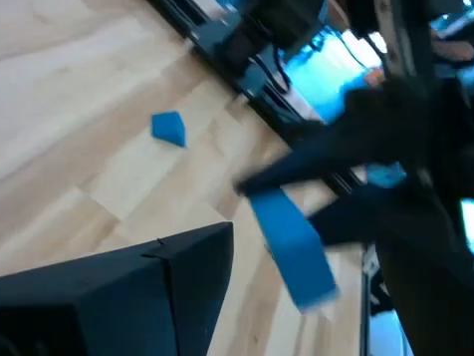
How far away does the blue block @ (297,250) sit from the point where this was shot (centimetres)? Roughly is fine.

In this image, the depth of the blue block @ (297,250) is roughly 10cm.

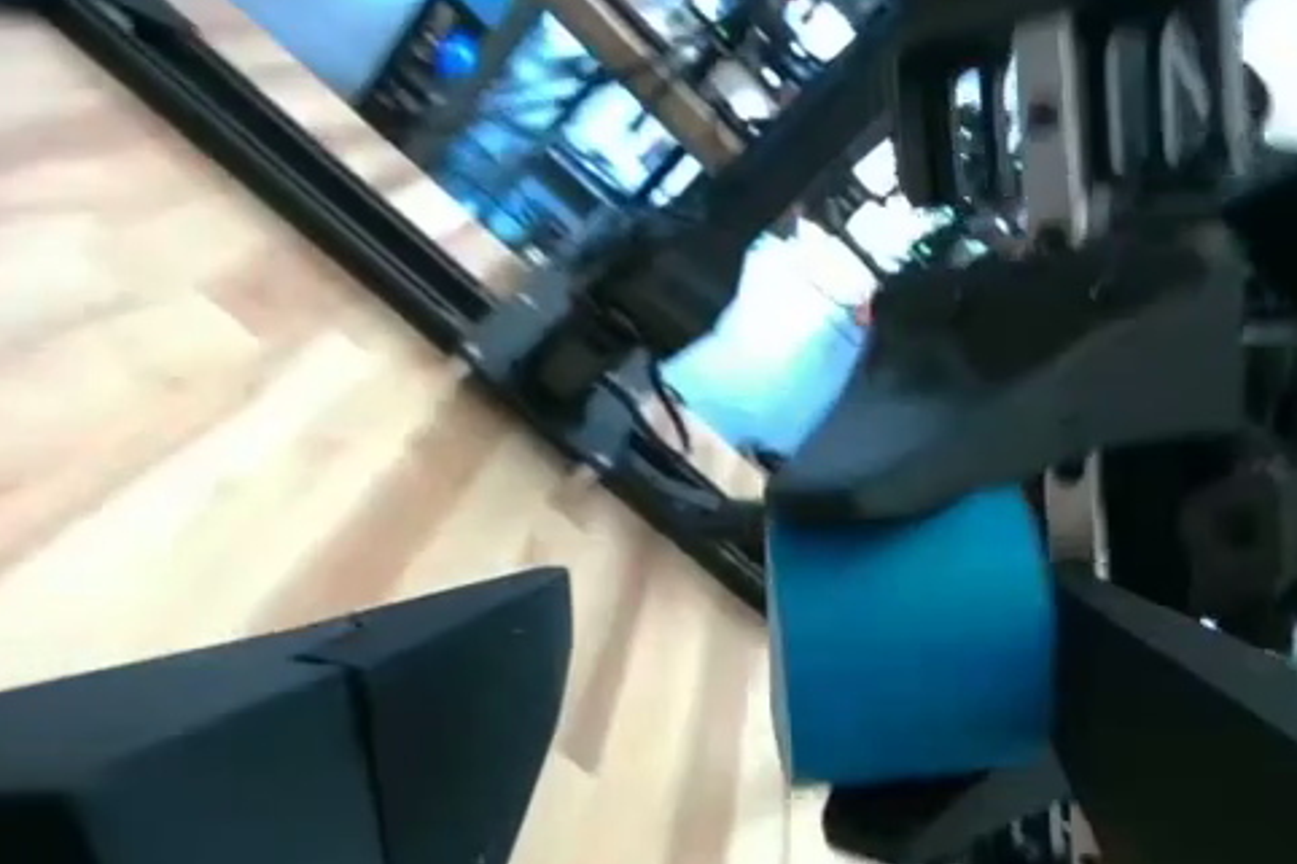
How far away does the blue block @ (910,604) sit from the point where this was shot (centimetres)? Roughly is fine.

In this image, the depth of the blue block @ (910,604) is roughly 10cm.

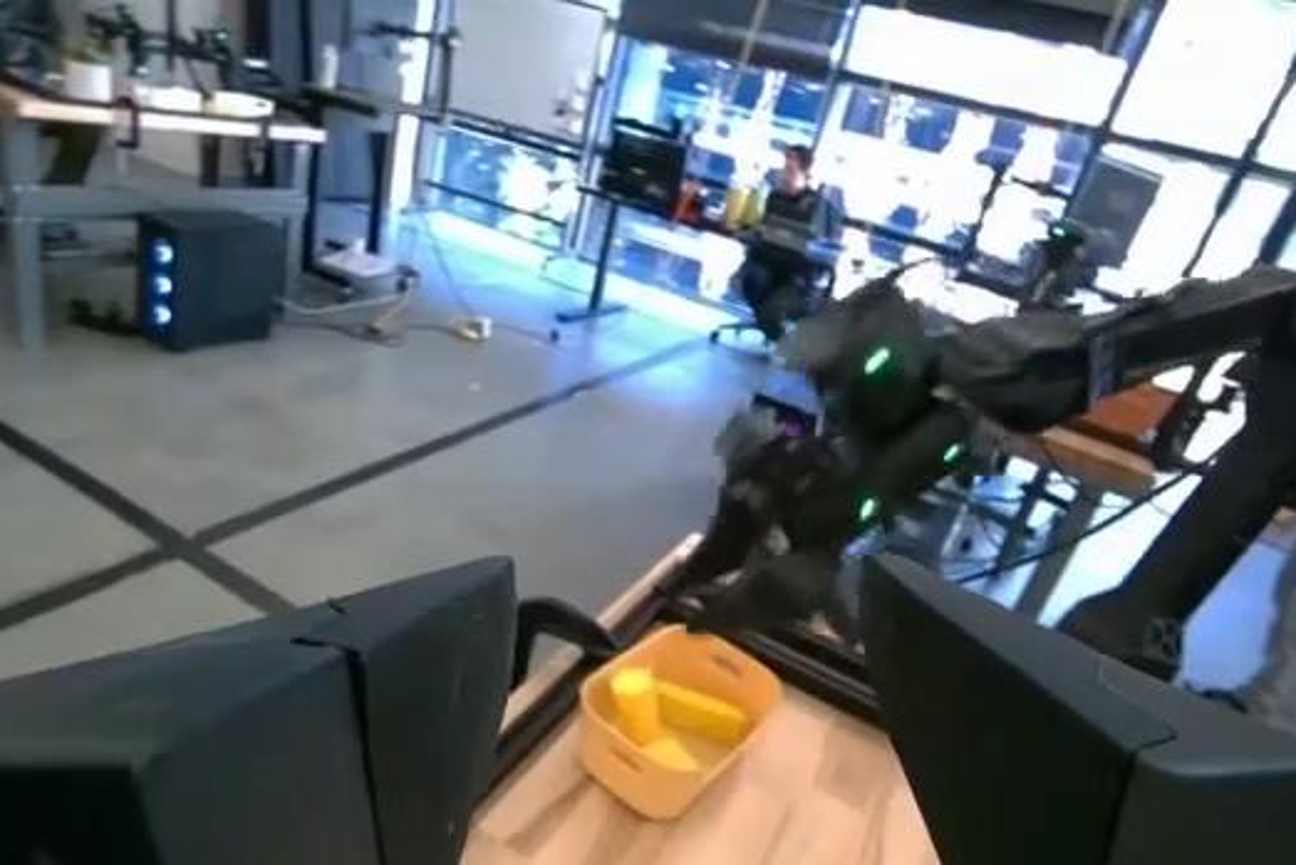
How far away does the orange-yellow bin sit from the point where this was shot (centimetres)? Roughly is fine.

In this image, the depth of the orange-yellow bin is roughly 66cm.

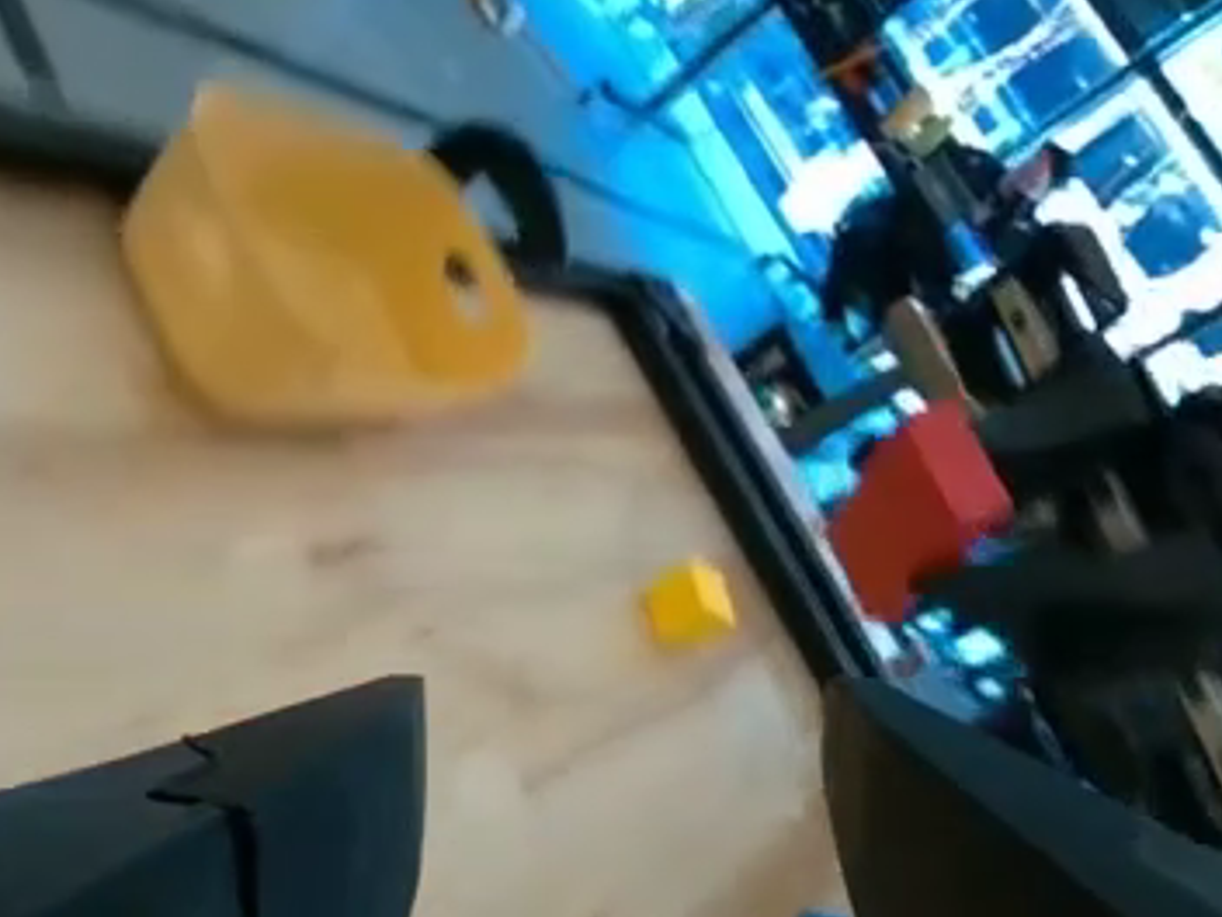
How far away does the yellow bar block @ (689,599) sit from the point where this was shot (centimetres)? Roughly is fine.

In this image, the depth of the yellow bar block @ (689,599) is roughly 54cm.

